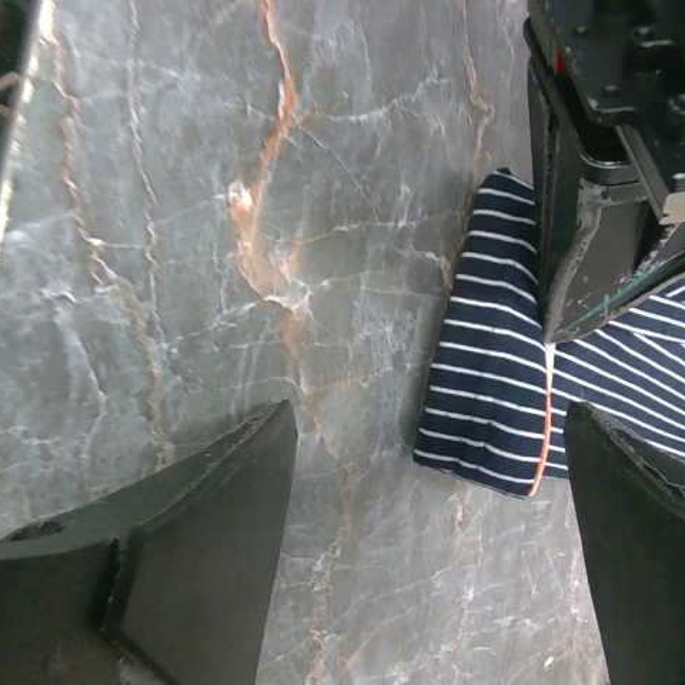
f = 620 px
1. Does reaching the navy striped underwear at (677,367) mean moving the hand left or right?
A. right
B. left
A
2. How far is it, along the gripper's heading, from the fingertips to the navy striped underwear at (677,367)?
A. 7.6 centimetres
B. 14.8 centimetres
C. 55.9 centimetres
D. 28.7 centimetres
A
